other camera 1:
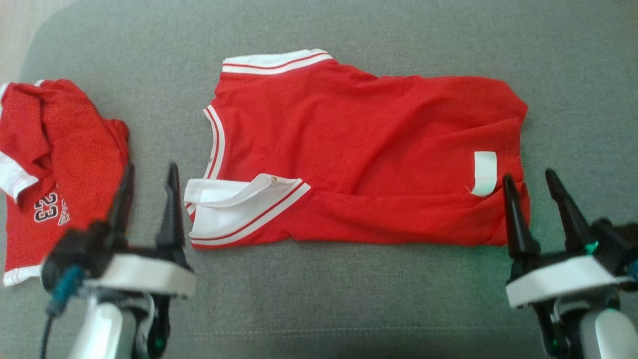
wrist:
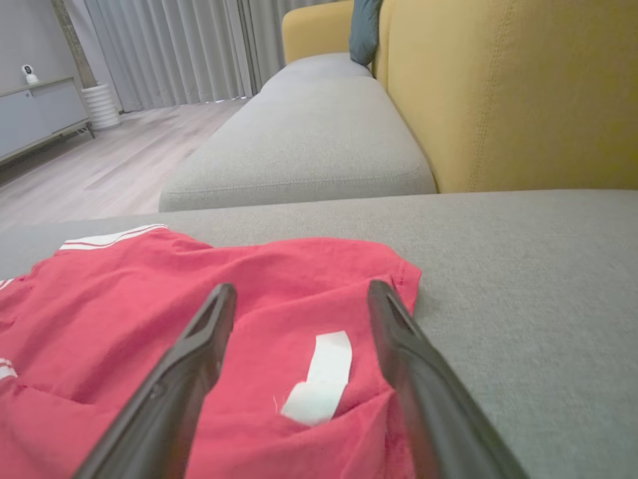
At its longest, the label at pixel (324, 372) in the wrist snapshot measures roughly 0.06 m.
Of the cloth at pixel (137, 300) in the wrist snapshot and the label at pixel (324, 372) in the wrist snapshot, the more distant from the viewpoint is the cloth.
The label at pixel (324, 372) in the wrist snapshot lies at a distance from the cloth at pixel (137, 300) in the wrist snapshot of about 0.18 m.
